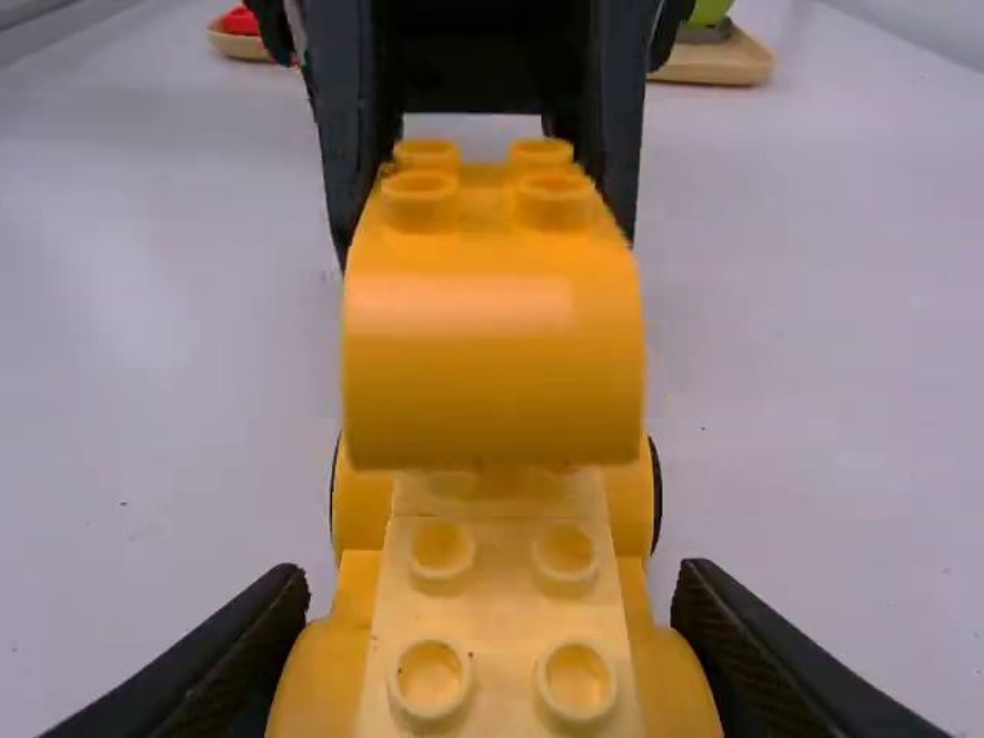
Q1. sideways and vertical correction to aim the gripper at the curved yellow block at pixel (492, 355)? Answer in m. Use signs: + is right and down.
A1. (-0.001, -0.048)

